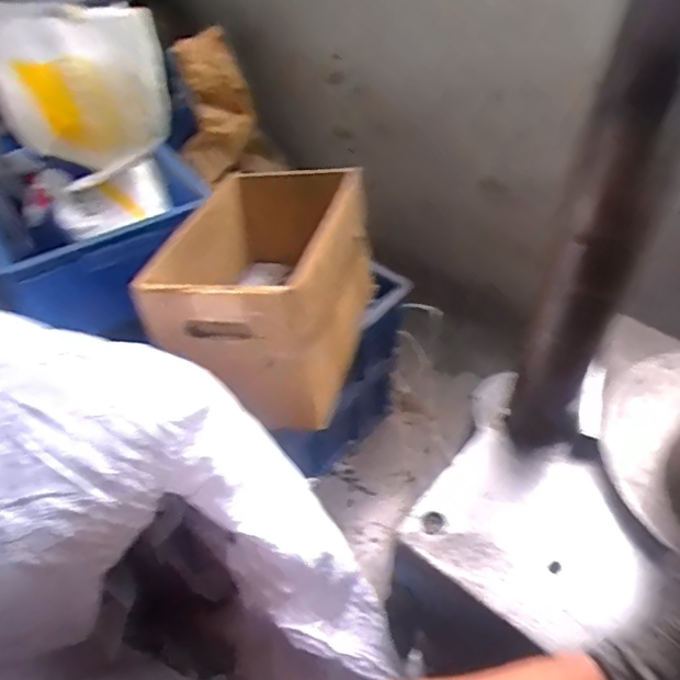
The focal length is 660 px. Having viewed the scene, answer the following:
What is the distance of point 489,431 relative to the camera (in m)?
0.62

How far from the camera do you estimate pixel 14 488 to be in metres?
0.45

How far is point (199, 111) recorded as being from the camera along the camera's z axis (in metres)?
1.13

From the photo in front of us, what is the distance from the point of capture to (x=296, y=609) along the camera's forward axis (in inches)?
21.73

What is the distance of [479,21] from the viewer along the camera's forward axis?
4.787 feet

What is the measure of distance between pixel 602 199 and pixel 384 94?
1.08 m

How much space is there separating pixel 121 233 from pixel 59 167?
0.513ft

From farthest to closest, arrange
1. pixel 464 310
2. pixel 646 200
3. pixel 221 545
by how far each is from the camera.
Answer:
pixel 464 310 → pixel 221 545 → pixel 646 200

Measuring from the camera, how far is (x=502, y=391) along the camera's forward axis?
64.3 cm

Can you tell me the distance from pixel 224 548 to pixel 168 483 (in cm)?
11.1

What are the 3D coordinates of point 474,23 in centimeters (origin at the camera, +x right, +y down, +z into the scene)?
(30.0, -70.7, 146.6)

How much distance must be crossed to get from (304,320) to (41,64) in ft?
1.49

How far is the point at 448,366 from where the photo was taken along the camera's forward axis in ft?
4.30

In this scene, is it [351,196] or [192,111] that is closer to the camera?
[351,196]

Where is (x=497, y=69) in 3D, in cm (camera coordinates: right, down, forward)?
(35.6, -61.2, 148.5)

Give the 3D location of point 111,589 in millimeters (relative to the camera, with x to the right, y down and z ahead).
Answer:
(-196, 214, 564)

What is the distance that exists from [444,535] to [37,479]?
320 millimetres

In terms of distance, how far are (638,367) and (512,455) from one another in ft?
0.51

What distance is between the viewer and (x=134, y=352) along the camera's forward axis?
60.2 cm

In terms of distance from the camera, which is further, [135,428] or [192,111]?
[192,111]

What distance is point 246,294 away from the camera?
69.2cm

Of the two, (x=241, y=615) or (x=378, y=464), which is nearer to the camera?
(x=241, y=615)

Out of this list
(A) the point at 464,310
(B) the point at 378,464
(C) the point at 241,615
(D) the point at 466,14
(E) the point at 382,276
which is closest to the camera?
(C) the point at 241,615
